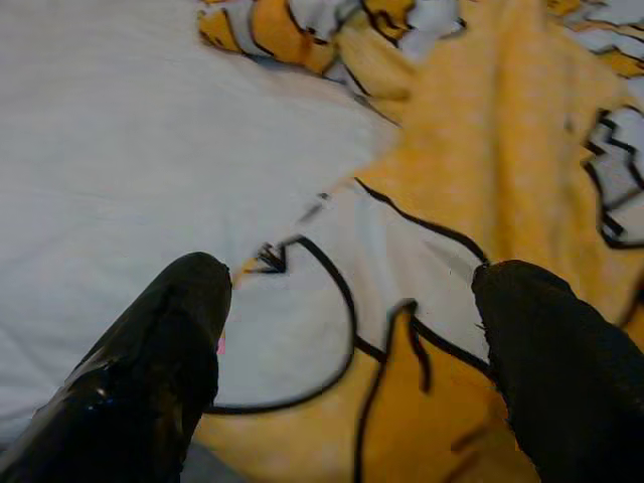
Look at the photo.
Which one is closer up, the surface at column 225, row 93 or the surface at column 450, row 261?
The surface at column 450, row 261.
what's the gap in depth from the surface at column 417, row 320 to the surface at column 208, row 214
0.082m.
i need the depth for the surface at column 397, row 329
0.229m.
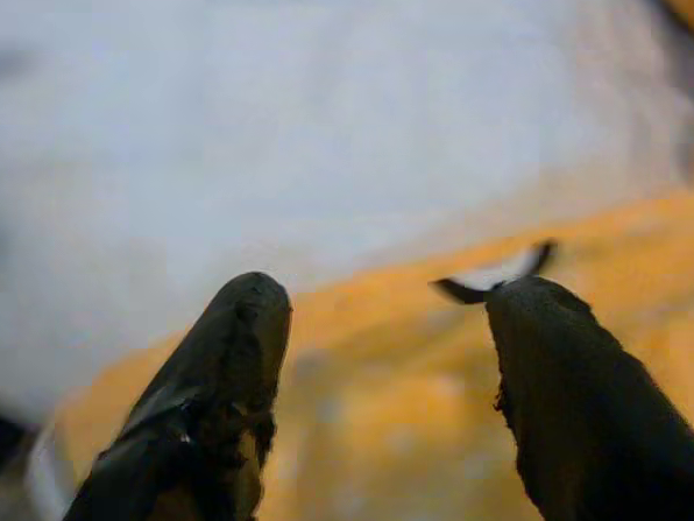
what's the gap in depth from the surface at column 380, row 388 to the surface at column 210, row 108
0.054m.
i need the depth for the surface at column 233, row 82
0.217m.
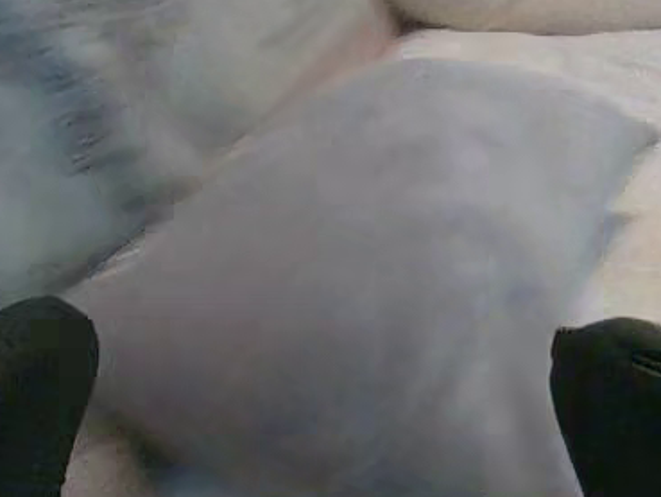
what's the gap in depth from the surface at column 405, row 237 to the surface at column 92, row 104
0.061m.
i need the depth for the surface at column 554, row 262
0.354m.
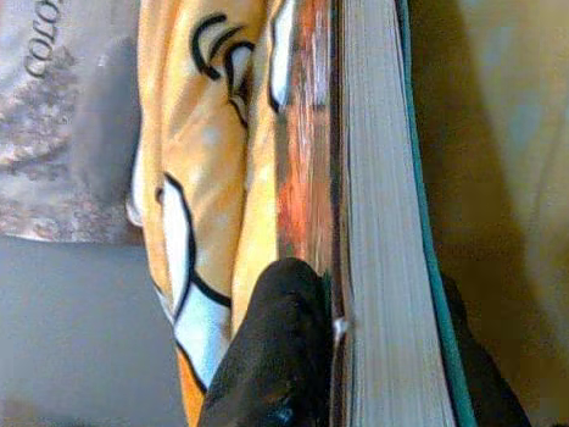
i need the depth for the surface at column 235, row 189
0.314m.
